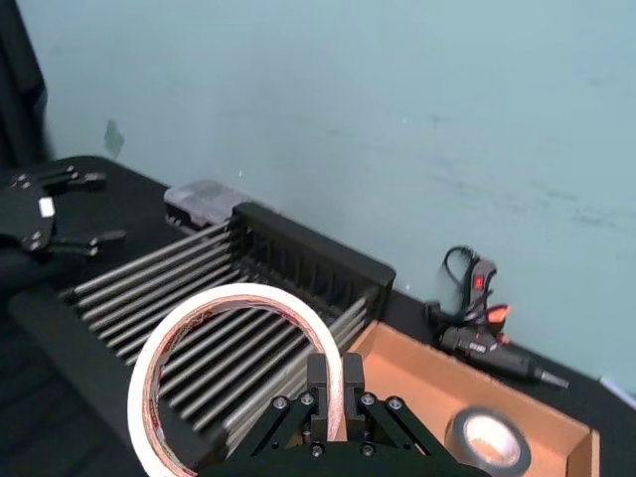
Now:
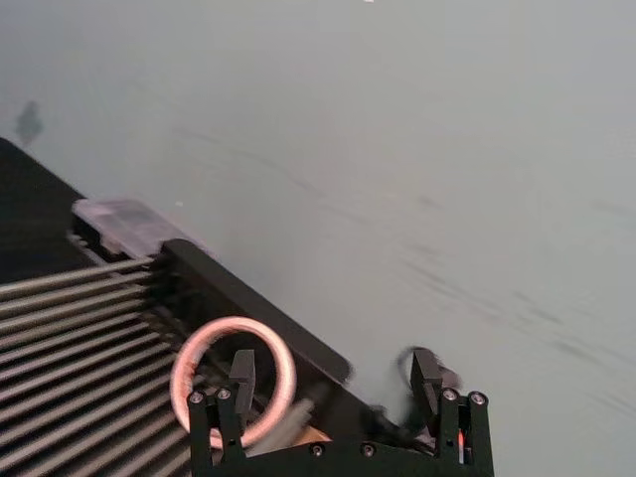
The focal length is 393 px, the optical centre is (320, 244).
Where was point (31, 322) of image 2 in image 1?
[160, 282]
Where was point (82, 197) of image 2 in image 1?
[168, 187]
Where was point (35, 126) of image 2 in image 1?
[118, 139]
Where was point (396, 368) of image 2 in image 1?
[444, 267]
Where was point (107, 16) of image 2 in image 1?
[144, 30]
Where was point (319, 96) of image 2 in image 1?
[327, 50]
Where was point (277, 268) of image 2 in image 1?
[329, 208]
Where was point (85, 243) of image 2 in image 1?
[180, 222]
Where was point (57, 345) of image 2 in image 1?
[180, 296]
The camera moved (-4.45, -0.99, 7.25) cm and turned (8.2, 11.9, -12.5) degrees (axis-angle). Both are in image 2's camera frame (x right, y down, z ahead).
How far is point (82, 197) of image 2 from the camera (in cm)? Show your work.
Same point in image 1: (168, 187)
Lens distortion: small
Corrected for the turn = (168, 187) rotated by (-8.2, -11.9, 12.5) degrees = (81, 197)
Disparity in x = 81 - 82 = -1 px, too small to triangulate
Depth ≈ 59.0 cm
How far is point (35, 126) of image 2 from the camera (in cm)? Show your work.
Same point in image 1: (118, 139)
Lens distortion: small
Corrected for the turn = (118, 139) rotated by (-8.2, -11.9, 12.5) degrees = (38, 133)
Disparity in y = 133 - 126 = 7 px, too small to triangulate
Depth ≈ 64.1 cm
